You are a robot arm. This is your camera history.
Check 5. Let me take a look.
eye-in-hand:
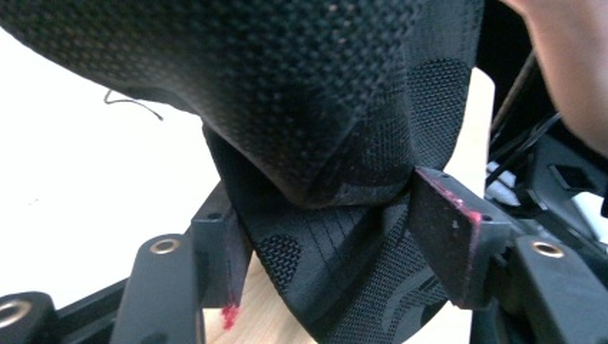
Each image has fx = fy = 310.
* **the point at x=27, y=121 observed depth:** 185 millimeters
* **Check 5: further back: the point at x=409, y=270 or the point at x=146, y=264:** The point at x=409, y=270
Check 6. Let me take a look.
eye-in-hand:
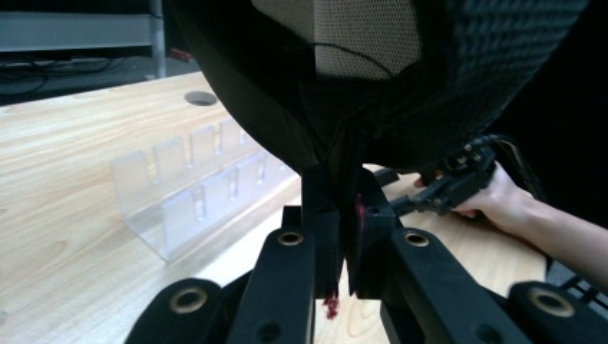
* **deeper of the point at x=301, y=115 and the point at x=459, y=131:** The point at x=301, y=115
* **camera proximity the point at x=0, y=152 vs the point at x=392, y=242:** The point at x=392, y=242
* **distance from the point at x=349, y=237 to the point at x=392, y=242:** 17 millimeters
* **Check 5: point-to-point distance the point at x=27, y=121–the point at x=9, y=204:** 56 millimeters
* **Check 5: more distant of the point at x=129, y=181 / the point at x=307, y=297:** The point at x=129, y=181
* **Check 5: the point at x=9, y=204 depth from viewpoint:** 157 millimeters
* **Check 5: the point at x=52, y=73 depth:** 212 millimeters
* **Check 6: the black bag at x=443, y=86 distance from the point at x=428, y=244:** 35 millimeters
